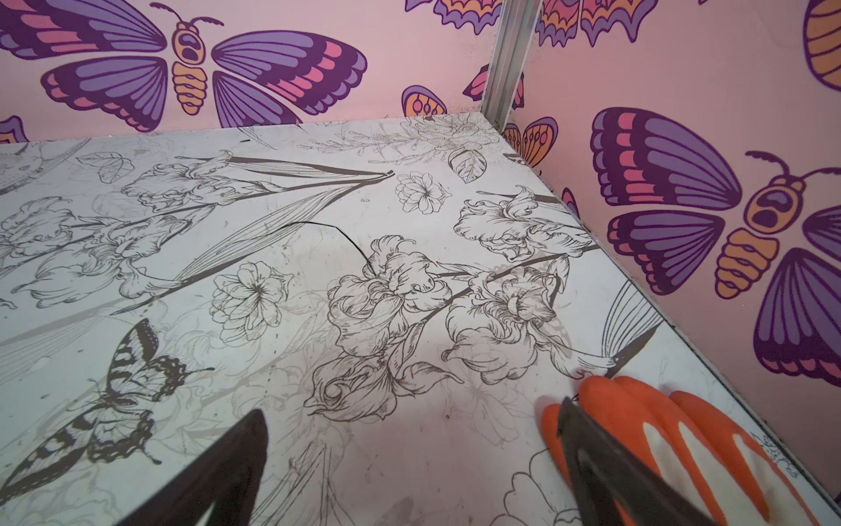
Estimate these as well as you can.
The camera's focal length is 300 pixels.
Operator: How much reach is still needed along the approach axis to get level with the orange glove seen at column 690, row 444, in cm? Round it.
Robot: 3 cm
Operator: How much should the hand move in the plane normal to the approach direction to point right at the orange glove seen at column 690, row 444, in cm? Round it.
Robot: Right: 14 cm, then down: 6 cm
